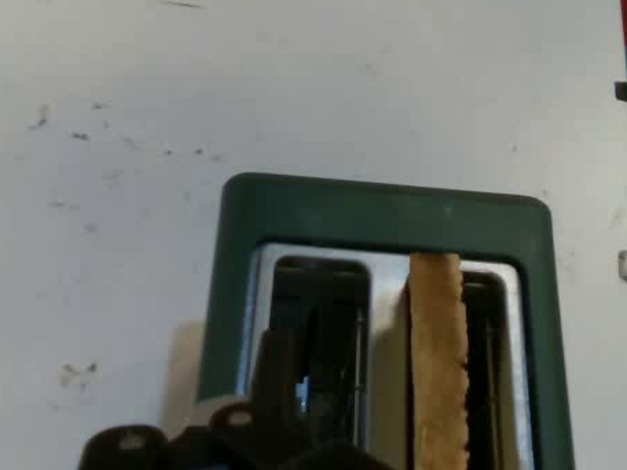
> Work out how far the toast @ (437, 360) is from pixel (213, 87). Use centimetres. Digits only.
33.3
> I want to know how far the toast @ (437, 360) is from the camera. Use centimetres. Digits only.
22.6
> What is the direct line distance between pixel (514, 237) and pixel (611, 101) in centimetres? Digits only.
27.8
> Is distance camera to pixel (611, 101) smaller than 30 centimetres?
No.
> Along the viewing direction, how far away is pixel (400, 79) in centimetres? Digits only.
53.4
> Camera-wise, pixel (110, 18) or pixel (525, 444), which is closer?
pixel (525, 444)
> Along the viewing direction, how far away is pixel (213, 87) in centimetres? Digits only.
51.9
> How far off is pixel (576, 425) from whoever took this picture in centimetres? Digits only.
43.4
